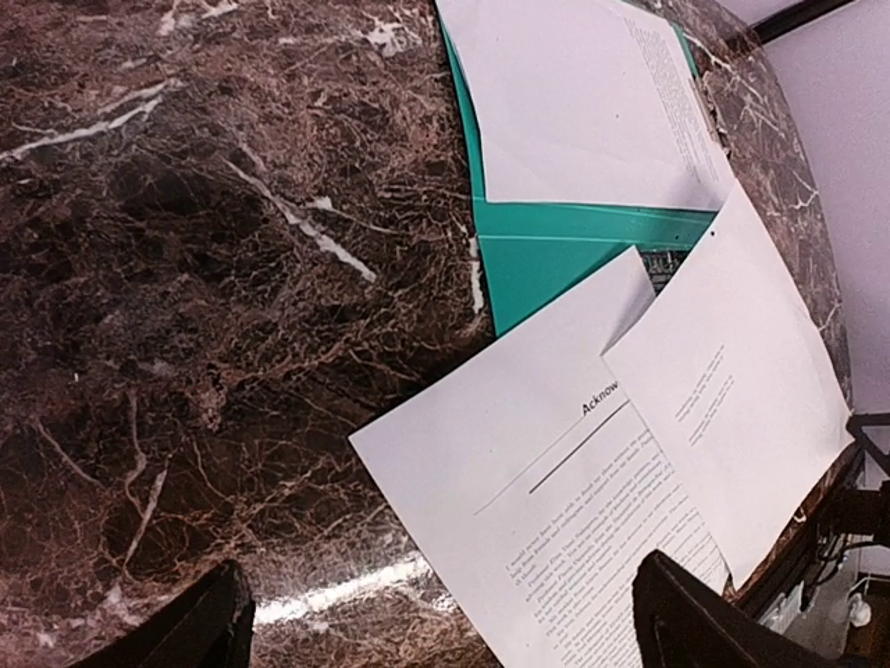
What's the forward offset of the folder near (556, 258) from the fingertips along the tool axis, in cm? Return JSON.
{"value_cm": 19.1}
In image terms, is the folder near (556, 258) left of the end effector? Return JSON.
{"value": false}
